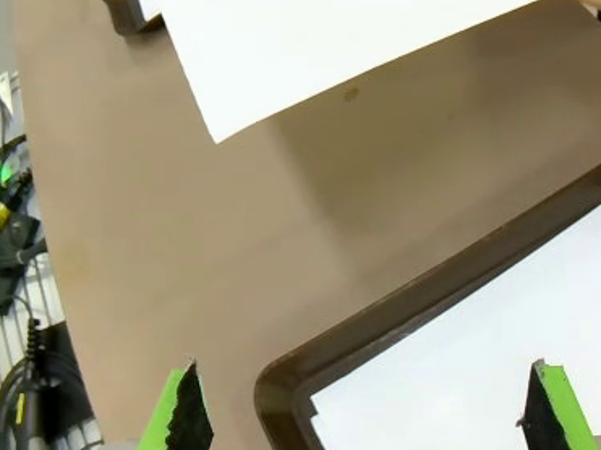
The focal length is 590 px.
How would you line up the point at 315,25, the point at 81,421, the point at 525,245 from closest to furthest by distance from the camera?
1. the point at 315,25
2. the point at 525,245
3. the point at 81,421

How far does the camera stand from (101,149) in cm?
62.2

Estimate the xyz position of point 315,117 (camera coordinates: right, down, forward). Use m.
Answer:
(0.013, -0.101, 0.543)

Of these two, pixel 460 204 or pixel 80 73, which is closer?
pixel 460 204

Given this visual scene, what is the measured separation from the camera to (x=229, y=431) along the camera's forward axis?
46.7 cm

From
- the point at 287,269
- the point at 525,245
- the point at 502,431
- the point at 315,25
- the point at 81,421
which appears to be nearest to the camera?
the point at 315,25

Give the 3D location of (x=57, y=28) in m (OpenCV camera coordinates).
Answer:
(-0.344, -0.268, 0.739)

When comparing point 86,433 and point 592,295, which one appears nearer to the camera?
point 592,295

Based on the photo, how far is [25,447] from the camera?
638mm

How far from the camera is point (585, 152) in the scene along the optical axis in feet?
1.460

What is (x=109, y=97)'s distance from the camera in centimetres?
64.8

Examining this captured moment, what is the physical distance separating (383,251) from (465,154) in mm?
109

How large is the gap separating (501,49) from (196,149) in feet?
1.019

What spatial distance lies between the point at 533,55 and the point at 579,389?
29.9cm

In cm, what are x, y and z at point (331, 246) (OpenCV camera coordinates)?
(2.6, 1.9, 49.3)

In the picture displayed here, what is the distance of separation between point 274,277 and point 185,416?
1.211 feet

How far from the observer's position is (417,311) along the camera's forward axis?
1.438 ft

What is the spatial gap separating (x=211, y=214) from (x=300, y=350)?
17.0 cm

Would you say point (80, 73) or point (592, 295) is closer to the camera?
point (592, 295)

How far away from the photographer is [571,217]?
1.384 feet

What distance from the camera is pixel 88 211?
599 millimetres

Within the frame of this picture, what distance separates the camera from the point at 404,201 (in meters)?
0.485

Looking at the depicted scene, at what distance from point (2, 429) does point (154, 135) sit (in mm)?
469
